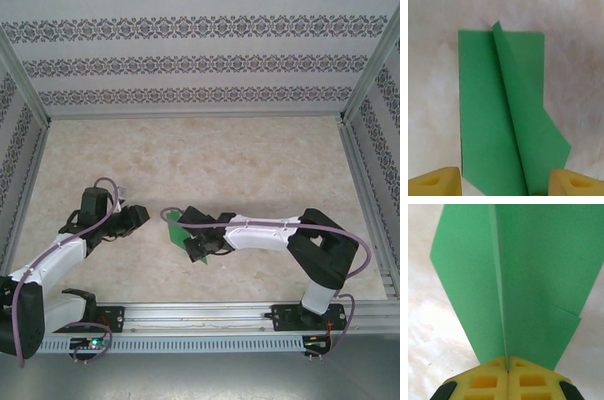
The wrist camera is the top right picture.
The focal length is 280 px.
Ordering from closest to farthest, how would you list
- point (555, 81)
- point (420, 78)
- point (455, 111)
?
point (420, 78) → point (455, 111) → point (555, 81)

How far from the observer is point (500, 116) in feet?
0.727

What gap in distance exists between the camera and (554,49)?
272mm

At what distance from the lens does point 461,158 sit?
19.6 cm

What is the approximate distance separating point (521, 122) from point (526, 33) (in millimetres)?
74

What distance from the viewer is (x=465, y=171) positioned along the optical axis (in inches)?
7.85

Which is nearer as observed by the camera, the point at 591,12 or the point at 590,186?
the point at 590,186

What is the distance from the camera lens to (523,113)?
22.7 centimetres

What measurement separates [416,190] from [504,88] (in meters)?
0.151

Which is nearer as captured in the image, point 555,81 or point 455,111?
point 455,111

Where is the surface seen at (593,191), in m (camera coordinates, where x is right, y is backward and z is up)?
(0.023, -0.075, -0.024)

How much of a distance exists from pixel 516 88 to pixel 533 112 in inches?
1.08

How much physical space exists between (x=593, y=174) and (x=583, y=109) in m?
0.099

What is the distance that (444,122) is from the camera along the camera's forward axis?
18.1 centimetres

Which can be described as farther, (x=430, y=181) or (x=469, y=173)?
(x=469, y=173)

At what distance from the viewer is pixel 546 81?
0.872 ft

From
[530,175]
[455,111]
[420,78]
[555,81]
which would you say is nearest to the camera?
[420,78]

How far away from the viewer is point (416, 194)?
0.074 metres

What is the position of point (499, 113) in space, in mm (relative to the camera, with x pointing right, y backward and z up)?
(-5, -220, -12)

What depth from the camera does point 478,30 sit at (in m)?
0.194

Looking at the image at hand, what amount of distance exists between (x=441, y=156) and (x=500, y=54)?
0.271 ft

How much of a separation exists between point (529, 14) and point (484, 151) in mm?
118

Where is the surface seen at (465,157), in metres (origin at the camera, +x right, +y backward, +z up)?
(-0.028, -0.198, -0.041)
